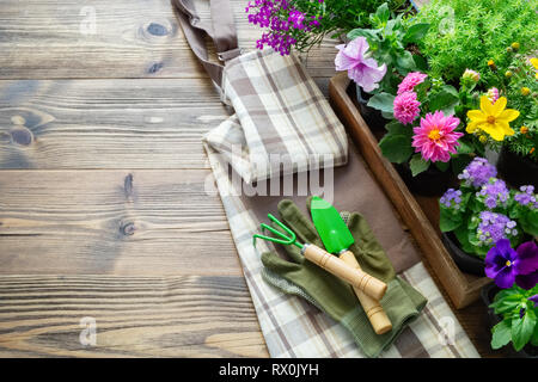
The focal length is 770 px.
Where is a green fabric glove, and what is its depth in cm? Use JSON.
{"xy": [338, 289], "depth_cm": 101.4}
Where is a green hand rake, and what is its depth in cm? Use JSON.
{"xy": [324, 259], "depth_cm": 99.5}
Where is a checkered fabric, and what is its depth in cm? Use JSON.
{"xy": [304, 135], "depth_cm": 113.0}
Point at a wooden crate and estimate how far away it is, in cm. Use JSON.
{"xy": [405, 199], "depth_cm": 104.6}
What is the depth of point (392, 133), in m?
0.997
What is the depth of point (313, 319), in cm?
101.3
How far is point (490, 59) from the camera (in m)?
0.966
